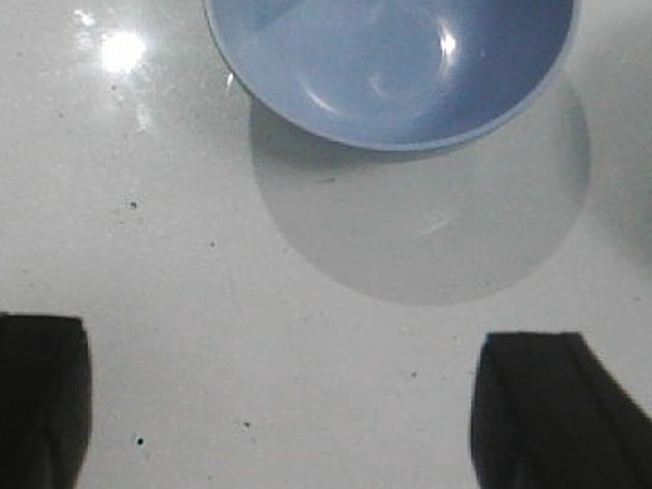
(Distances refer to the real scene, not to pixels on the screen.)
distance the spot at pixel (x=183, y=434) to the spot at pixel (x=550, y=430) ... 0.239 m
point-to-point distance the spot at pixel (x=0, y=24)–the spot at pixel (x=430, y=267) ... 0.204 m
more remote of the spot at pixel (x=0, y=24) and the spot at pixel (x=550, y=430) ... The spot at pixel (x=0, y=24)
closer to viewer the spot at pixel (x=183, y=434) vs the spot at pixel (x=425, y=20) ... The spot at pixel (x=183, y=434)
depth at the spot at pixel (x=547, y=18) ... 0.317 m
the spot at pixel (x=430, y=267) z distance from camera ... 0.335 m
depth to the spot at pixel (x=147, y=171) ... 0.342 m
